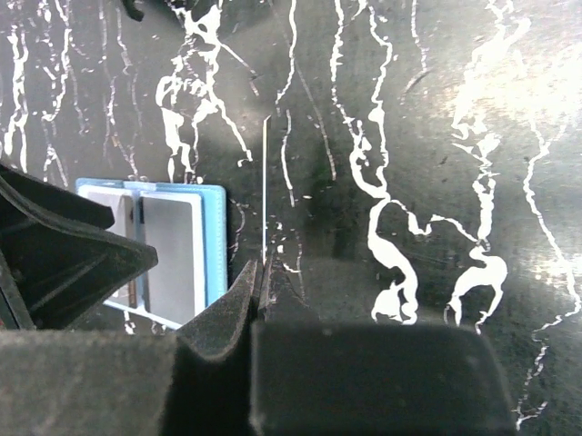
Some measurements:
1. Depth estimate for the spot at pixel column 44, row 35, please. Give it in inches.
12.8 in
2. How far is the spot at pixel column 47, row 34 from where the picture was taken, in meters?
0.321 m
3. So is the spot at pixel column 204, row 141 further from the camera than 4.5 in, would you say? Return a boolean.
true
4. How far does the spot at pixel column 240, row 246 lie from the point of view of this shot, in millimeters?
250 mm
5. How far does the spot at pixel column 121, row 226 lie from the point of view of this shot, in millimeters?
289 mm
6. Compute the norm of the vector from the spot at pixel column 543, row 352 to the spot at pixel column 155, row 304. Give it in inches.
9.3 in
